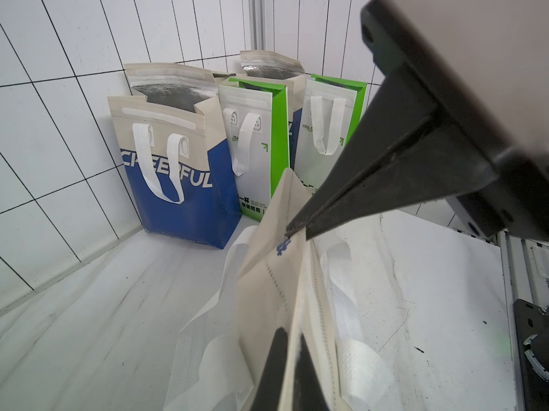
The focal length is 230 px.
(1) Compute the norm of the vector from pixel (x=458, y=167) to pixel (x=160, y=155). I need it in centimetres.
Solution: The distance separating pixel (x=458, y=167) and pixel (x=160, y=155) is roughly 42.1 cm.
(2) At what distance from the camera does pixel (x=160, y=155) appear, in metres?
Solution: The range from the camera to pixel (x=160, y=155) is 0.401 m.
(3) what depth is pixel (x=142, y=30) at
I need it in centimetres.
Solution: Pixel (x=142, y=30) is at a depth of 45.1 cm.
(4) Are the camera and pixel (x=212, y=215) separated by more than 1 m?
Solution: no
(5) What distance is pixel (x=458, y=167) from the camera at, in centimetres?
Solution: From the lens, pixel (x=458, y=167) is about 7.1 cm away.
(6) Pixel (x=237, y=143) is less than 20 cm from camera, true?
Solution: no
